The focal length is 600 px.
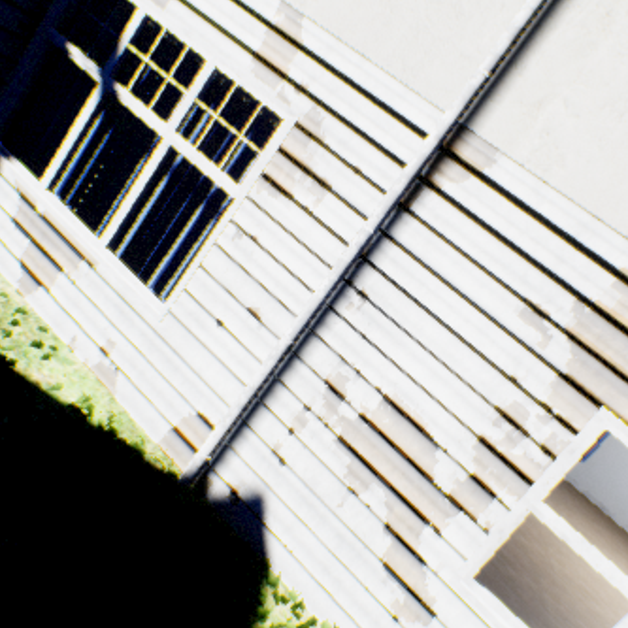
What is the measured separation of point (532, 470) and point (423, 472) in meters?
0.75

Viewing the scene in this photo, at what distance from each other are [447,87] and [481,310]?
161cm

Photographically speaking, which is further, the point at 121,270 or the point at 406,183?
the point at 121,270

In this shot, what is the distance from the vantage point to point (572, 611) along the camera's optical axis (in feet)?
23.8

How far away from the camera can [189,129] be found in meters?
5.57

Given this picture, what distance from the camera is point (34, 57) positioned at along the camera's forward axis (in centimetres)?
608

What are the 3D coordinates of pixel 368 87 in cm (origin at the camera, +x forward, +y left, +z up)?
(449, -43, 169)

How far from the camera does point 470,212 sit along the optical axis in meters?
4.11

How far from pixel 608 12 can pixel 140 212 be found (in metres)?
4.19

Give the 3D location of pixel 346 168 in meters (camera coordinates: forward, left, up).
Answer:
(4.54, -0.26, 1.09)

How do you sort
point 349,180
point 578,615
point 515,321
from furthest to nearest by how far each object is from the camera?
point 578,615 → point 349,180 → point 515,321

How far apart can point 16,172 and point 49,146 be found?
1.58ft

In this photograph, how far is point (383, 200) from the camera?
4.26 meters

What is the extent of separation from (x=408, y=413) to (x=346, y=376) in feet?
1.80

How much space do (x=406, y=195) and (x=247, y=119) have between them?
1768 mm

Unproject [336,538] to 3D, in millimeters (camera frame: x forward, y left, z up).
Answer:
(4465, -189, -1658)

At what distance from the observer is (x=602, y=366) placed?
145 inches

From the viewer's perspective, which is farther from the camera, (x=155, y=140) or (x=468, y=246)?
(x=155, y=140)

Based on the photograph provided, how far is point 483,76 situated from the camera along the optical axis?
13.0ft

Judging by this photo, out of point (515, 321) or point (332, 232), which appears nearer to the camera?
point (515, 321)

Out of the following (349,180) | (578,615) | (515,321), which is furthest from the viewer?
(578,615)

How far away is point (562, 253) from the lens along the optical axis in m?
3.83

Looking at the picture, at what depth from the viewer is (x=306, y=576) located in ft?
15.0
